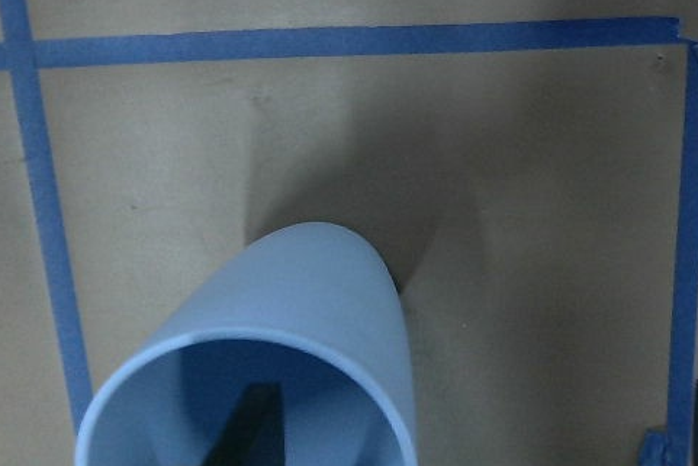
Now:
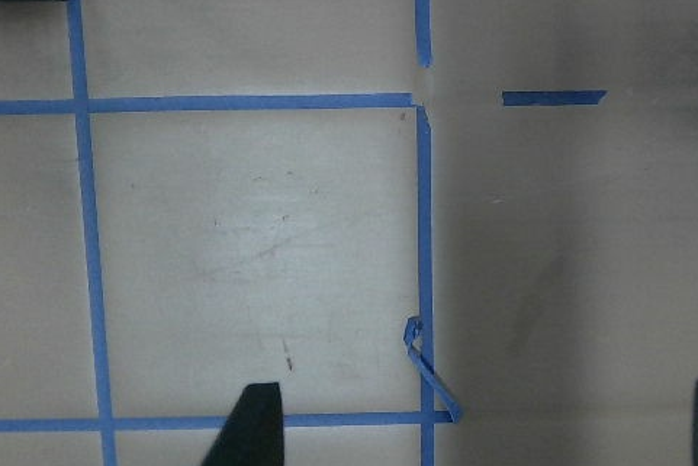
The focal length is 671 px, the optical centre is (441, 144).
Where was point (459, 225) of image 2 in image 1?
out of view
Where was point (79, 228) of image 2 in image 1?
[39, 286]
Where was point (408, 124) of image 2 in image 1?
[669, 77]
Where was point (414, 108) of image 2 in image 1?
[683, 45]
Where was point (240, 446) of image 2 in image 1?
on the gripper
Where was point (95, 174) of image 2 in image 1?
[60, 188]
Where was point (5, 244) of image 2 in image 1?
out of view
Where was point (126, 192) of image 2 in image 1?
[123, 219]
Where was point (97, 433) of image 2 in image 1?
out of view
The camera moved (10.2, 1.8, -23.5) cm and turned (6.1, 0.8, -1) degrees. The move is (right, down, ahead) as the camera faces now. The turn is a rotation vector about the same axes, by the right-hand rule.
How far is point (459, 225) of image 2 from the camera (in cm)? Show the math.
In image 1: out of view, so can't triangulate
Depth ~ 48.7 cm
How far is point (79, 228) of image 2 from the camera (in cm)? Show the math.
In image 1: (39, 286)
Lens distortion: small
Corrected for the turn = (39, 286) rotated by (-6.1, -0.8, 1) degrees = (11, 357)
Parallax in y = 357 - 228 = 129 px
Pixels from centre = 357 - 144 = 213 px
Depth = (focal length * move down - pixels from centre * move ahead) / parallax = (671 * 1.8 - 213 * (-23.5)) / 129 = (1207.8 - (-5005.5)) / 129 = 6213.3 / 129 = 48.2 cm
